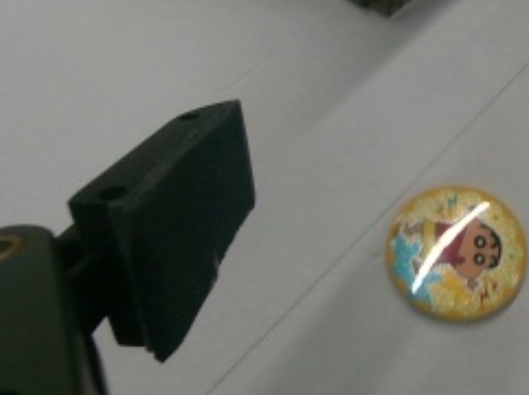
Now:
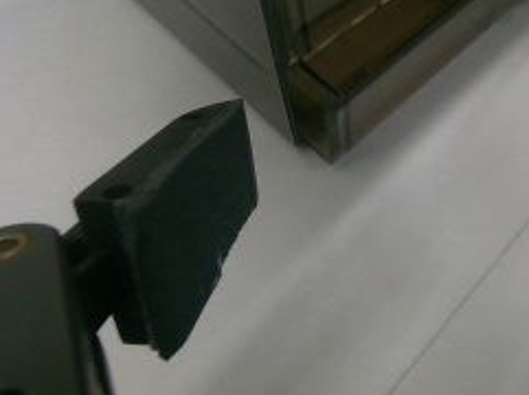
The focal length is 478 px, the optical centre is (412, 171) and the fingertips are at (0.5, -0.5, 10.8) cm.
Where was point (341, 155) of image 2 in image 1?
[394, 11]
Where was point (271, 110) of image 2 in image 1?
out of view
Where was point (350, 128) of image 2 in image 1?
out of view
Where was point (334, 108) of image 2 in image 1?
out of view
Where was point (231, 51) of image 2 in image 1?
out of view
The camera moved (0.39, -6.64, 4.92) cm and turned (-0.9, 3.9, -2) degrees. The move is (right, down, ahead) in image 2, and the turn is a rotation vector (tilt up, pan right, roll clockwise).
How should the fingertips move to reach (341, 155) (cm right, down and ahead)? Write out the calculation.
In image 1: (394, 11)
Lens distortion: small
Corrected for the turn = (394, 11) rotated by (0.9, -3.9, 2) degrees = (367, 1)
Parallax in y = 1 - 155 = -154 px
Pixels from centre = 1 - 171 = -170 px
Depth = (focal length * move down - pixels from centre * move ahead) / parallax = (478 * (-6.64) - (-170) * 4.92) / (-154) = (-3173.92 - (-836.4)) / (-154) = -2337.52 / (-154) = 15.2 cm
Right of the camera = (x - centre x) * depth / focal length = (341 - 412) * 15.2 / 478 = -2.3 cm
Down from the camera = (y - centre y) * depth / focal length = (155 - 171) * 15.2 / 478 = -0.5 cm
Offset = (right, down, depth) - fingertips = (-2.3, -0.5, 15.2) - (0.5, -0.5, 10.8) = (-2.8, 0.0, 4.4) cm
Between the fingers? no
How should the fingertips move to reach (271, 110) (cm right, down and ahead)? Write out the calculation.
In image 1: out of view, so can't triangulate
Estimated depth ≈ 14.4 cm
Right of the camera = (x - centre x) * depth / focal length = (271 - 412) * 14.4 / 478 = -4.2 cm
Down from the camera = (y - centre y) * depth / focal length = (110 - 171) * 14.4 / 478 = -1.8 cm
Offset = (right, down, depth) - fingertips = (-4.2, -1.8, 14.4) - (0.5, -0.5, 10.8) = (-4.7, -1.3, 3.6) cm
Between the fingers? no
